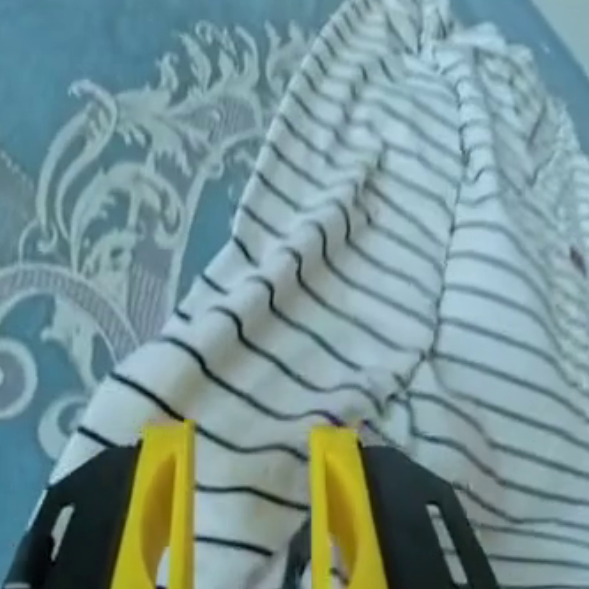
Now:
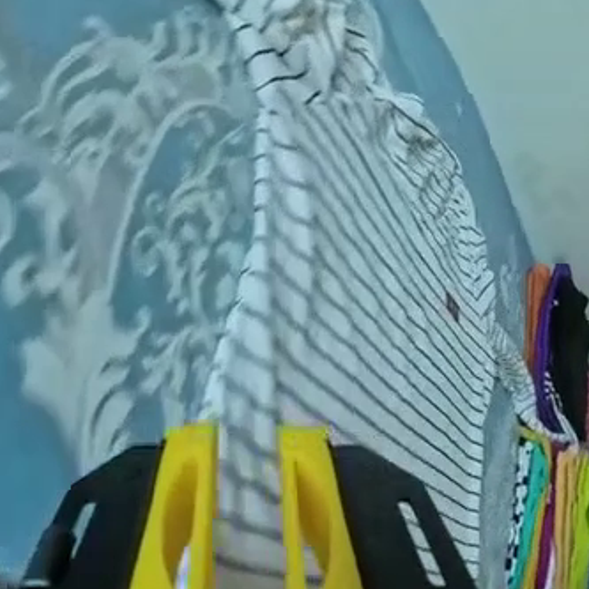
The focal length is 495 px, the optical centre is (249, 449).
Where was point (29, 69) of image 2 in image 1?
[15, 175]
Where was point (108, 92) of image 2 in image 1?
[119, 168]
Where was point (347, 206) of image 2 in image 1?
[439, 207]
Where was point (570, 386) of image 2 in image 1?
out of view
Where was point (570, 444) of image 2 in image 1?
out of view
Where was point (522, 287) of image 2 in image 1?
out of view
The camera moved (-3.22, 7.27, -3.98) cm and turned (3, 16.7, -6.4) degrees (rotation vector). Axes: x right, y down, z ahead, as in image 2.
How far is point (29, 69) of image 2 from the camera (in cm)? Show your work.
Match in image 1: (15, 175)
Lens distortion: too large to triangulate
Estimated depth ≈ 21.6 cm
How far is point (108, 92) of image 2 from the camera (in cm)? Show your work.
Match in image 1: (119, 168)
Lens distortion: too large to triangulate
Estimated depth ≈ 25.9 cm
